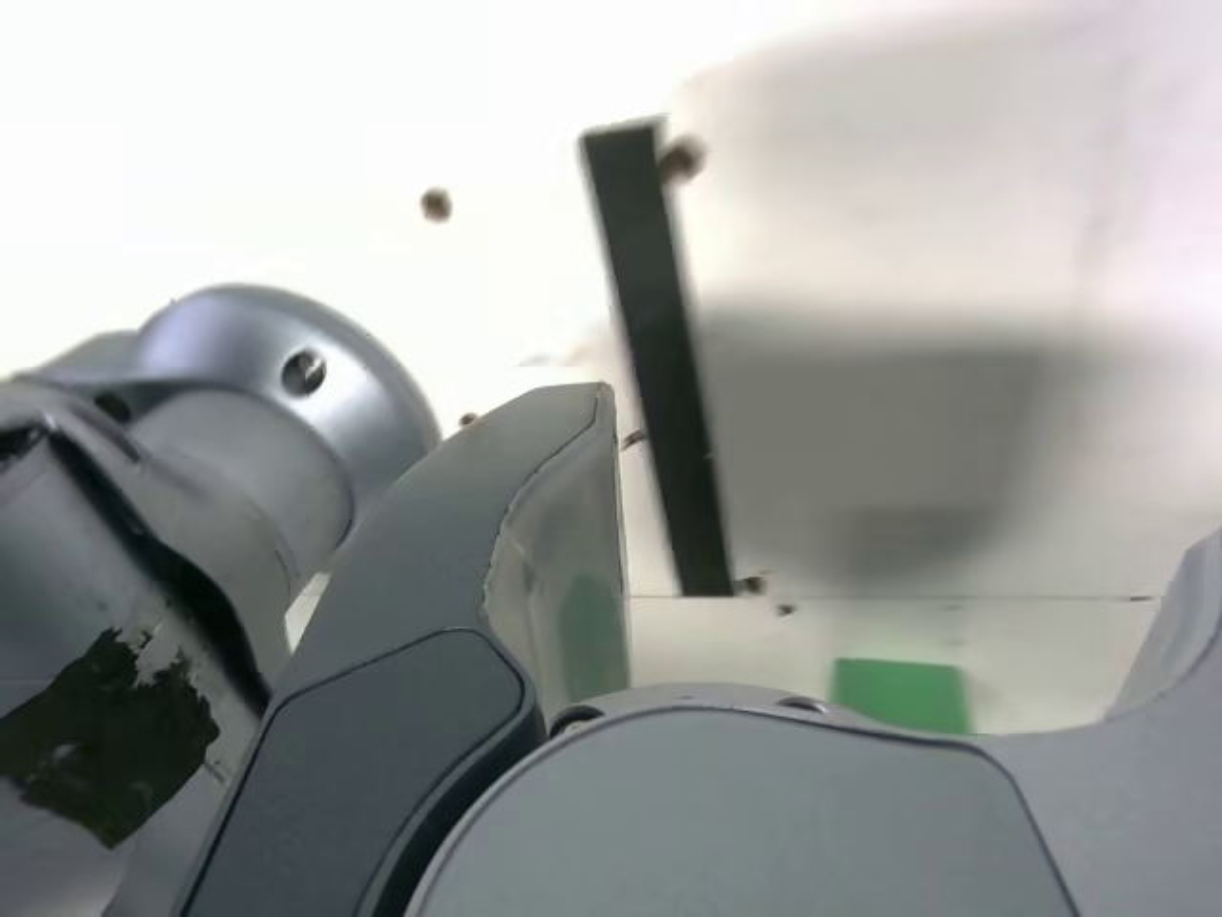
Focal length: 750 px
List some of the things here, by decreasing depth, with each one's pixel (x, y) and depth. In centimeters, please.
- green block: [917, 696]; 24.0 cm
- black rectangular bar: [621, 161]; 17.6 cm

